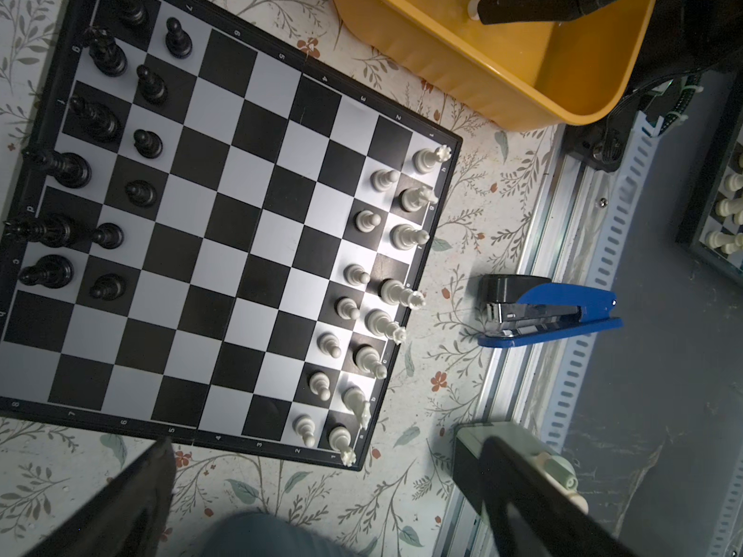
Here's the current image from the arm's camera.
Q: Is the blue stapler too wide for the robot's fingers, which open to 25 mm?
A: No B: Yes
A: B
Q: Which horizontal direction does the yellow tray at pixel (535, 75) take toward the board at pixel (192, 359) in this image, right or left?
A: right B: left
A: B
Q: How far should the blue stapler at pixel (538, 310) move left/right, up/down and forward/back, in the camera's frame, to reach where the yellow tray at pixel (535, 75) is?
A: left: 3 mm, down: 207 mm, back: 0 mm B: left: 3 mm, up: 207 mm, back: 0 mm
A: B
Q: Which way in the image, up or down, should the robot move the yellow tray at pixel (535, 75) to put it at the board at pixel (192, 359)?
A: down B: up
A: A
